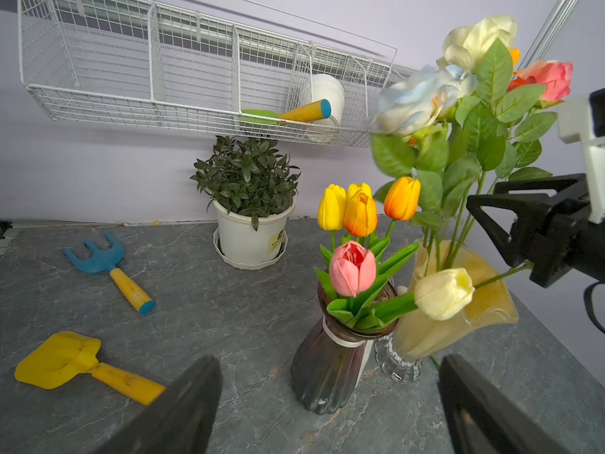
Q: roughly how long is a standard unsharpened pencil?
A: a standard new pencil is about 19 cm (7.5 inches) long.
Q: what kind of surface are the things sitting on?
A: a dark grey, stone-look surface
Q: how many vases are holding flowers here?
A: two vases
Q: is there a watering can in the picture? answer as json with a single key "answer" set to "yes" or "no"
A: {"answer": "no"}
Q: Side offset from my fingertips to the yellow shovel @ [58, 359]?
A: left 35.5 cm
